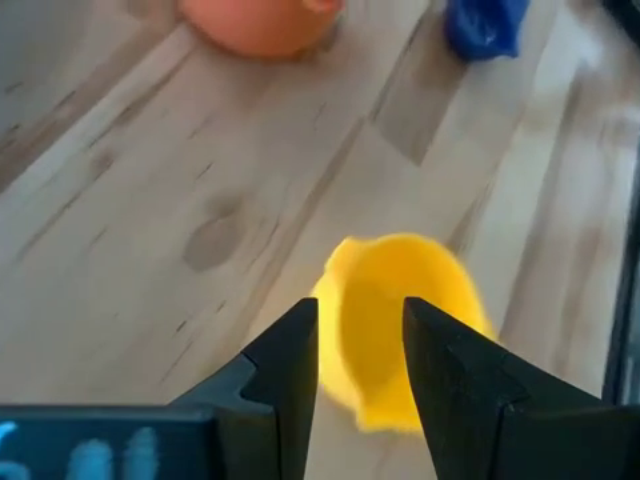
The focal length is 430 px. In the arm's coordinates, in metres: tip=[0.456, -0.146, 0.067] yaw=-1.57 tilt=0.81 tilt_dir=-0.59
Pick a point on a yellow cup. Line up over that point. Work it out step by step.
Yellow cup: pixel (382, 271)
Going straight down, the gripper lands at: (257, 340)
Gap right in the image: about 0.034 m
Gap up in the image: about 0.024 m
Image right, in the arm's axes = (cos(yaw), sin(yaw)) = (cos(-1.57), sin(-1.57)) = (0.001, -1.000)
Image up, in the arm's axes = (-sin(yaw), cos(yaw)) = (1.000, 0.001)
Move = gap right * image right + gap up * image up = 0.034 * (0.001, -1.000) + 0.024 * (1.000, 0.001) = (0.024, -0.034) m
New position = tip + move = (0.456, -0.146) + (0.024, -0.034) = (0.480, -0.180) m
Length of the move = sqrt(0.024^2 + (-0.034)^2) = 0.042 m
Lined up before moving (within 0.02 m)? 0.042 >= 0.02, so no
